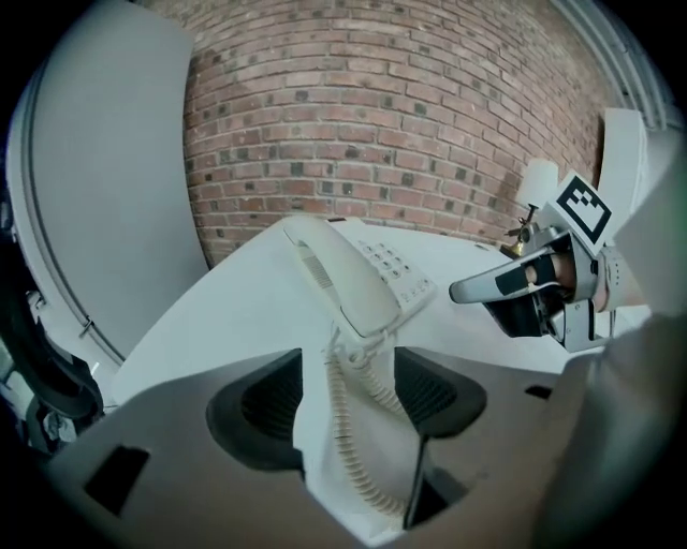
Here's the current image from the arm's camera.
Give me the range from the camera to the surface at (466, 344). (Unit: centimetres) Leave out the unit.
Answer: 17.3
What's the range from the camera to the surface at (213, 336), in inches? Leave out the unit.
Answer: 6.0
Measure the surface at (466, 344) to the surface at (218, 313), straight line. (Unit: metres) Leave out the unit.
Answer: 0.330
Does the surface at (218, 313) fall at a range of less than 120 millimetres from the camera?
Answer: no
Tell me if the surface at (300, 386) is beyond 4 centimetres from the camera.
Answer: yes
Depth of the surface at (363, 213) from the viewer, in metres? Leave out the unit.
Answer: 0.532
